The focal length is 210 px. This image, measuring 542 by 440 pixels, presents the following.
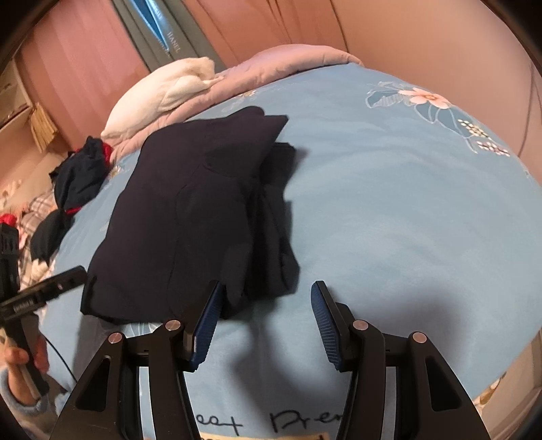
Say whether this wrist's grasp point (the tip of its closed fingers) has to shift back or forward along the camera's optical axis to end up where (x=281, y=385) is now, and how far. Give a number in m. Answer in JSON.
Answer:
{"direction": "back", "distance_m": 0.033}

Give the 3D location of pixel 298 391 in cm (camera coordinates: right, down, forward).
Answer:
(1.6, 9.1, 9.1)

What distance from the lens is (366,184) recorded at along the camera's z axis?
0.522 feet

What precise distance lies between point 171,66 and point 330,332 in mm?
819

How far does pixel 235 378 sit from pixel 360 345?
0.283ft

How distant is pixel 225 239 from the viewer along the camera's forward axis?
0.137 metres

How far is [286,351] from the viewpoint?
108 millimetres

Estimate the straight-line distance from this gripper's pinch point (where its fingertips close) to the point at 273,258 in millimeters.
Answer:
19

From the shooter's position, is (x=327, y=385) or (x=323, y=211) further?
(x=323, y=211)

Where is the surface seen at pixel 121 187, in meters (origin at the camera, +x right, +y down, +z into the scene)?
(-0.393, -0.116, 0.439)

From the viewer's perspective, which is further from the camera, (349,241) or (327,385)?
(349,241)

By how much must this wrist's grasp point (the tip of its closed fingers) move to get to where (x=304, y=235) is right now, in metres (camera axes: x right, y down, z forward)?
(0.025, -0.033, 0.023)

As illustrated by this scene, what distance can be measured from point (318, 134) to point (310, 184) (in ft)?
0.305

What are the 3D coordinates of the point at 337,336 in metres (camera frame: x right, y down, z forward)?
(0.027, 0.041, 0.071)

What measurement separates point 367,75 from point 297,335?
51.1 centimetres

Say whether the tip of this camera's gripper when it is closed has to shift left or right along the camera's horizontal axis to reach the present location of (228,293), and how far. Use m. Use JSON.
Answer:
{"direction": "left", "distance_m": 0.026}

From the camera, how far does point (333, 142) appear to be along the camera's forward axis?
8.26 inches

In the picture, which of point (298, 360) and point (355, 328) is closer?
point (355, 328)

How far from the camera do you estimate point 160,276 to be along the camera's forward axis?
0.471 ft

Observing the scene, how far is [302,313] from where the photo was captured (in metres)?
0.119

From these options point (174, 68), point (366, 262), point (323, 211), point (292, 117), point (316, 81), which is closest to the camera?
point (366, 262)

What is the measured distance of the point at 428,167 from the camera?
0.474ft

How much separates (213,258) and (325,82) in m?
0.457

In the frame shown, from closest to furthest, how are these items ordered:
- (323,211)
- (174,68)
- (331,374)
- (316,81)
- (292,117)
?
1. (331,374)
2. (323,211)
3. (292,117)
4. (316,81)
5. (174,68)

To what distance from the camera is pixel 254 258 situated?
134mm

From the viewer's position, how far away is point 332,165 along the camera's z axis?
186 millimetres

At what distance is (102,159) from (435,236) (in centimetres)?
86.0
